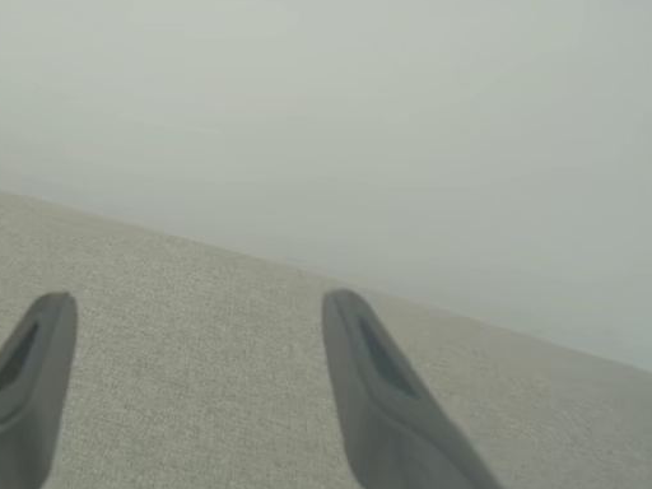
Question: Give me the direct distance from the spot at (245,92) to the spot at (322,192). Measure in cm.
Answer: In the real scene, the spot at (245,92) and the spot at (322,192) are separated by 13.2 centimetres, point to point.

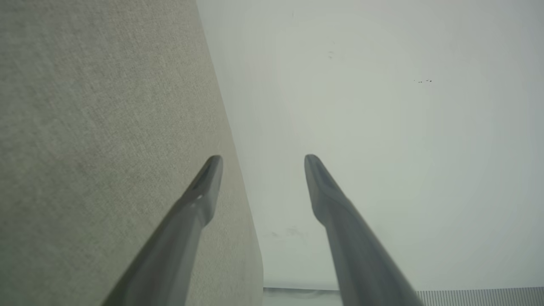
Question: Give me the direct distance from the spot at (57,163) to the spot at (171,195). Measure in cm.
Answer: In the real scene, the spot at (57,163) and the spot at (171,195) are separated by 10.2 centimetres, point to point.

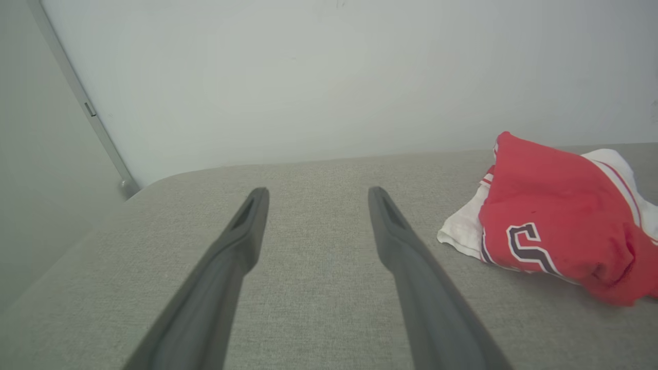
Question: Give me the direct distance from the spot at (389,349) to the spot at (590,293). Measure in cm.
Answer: In the real scene, the spot at (389,349) and the spot at (590,293) are separated by 15.3 centimetres, point to point.

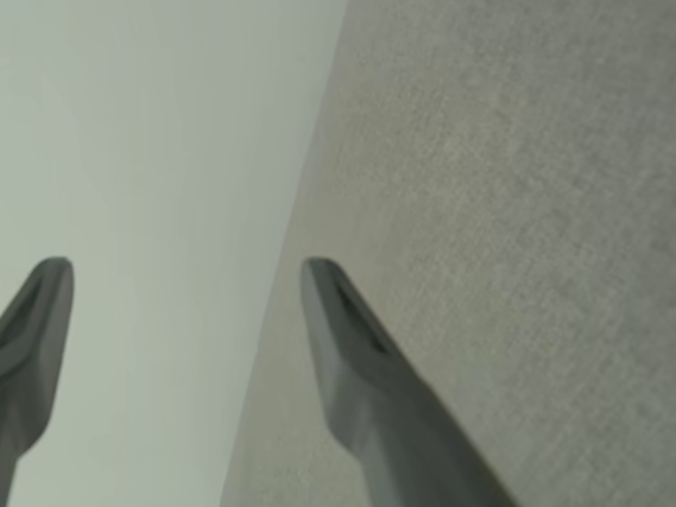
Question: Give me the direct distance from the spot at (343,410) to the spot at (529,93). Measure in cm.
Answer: In the real scene, the spot at (343,410) and the spot at (529,93) are separated by 15.8 centimetres, point to point.

